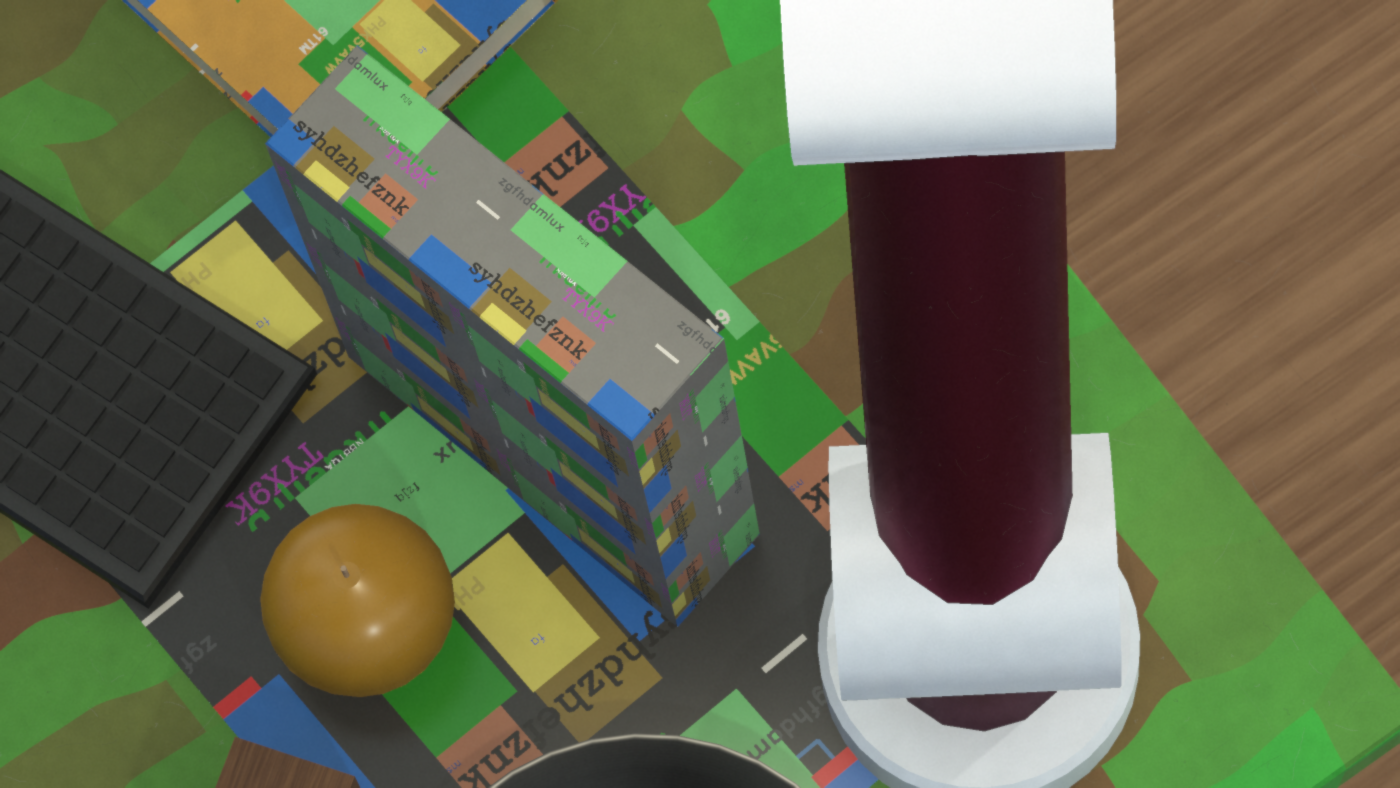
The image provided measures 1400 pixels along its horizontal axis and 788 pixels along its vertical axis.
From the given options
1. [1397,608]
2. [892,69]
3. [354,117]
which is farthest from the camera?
[1397,608]

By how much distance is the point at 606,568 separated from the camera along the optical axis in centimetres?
232.7

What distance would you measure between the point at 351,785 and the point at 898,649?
266 mm

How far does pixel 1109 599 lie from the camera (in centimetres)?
211.6

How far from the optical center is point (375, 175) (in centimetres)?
211.0

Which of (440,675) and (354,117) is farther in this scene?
(440,675)

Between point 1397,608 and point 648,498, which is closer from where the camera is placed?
point 648,498

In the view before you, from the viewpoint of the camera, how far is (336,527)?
2268 millimetres

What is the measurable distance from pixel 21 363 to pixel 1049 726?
19.25 inches

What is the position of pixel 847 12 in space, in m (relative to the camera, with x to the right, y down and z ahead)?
(0.051, -0.132, 1.825)

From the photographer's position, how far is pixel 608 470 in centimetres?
214.8

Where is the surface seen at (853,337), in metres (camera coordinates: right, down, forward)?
(0.068, -0.025, 2.358)

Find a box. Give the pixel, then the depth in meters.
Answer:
(520, 335), 2.084 meters

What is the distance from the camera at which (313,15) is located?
2.391m

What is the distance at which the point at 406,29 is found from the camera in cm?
238.6

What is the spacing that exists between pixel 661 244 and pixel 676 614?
0.589 ft

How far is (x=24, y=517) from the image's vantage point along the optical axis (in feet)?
7.674

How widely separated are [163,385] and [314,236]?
0.599 ft
